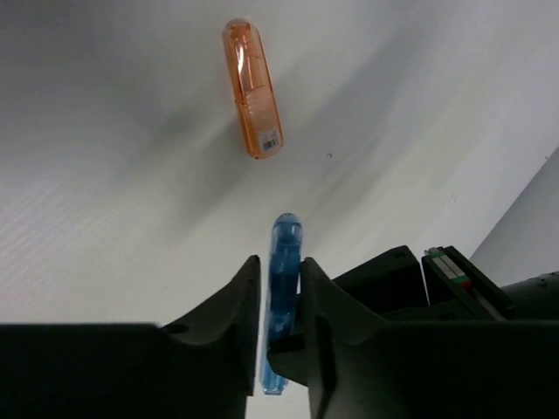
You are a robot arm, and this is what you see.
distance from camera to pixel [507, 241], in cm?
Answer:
70.2 cm
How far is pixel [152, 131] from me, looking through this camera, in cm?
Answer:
19.6 cm
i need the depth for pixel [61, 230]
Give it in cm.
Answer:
18.9 cm
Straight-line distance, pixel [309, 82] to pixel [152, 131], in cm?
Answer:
11.8 cm
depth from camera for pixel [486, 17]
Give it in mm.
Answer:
348 mm
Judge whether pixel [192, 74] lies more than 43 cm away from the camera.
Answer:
No
